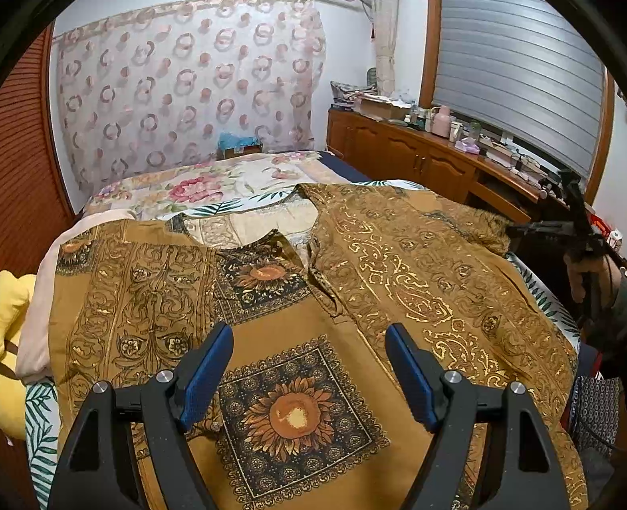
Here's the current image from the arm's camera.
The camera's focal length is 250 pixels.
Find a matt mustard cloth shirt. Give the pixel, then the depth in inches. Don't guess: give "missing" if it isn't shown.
<355, 316>, 8.3 in

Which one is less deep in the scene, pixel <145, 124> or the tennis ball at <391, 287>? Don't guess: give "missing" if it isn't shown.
missing

